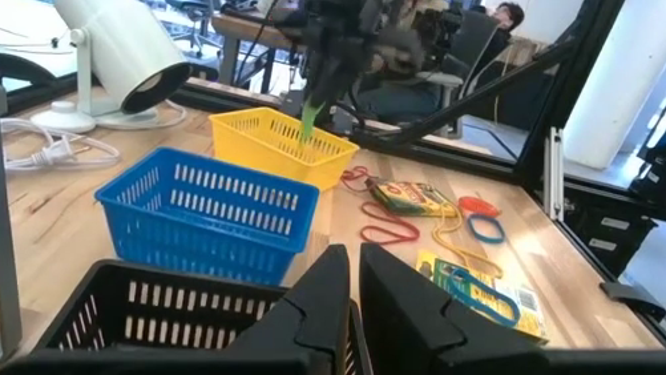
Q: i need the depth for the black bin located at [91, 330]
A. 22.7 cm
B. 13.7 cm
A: A.
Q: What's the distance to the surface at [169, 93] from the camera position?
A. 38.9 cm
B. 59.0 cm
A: B.
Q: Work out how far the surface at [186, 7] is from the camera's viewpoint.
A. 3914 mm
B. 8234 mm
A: A.
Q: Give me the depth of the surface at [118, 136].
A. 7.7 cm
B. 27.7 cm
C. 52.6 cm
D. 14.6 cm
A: C.
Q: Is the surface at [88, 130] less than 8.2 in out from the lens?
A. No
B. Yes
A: A.
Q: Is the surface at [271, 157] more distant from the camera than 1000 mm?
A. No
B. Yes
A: A.
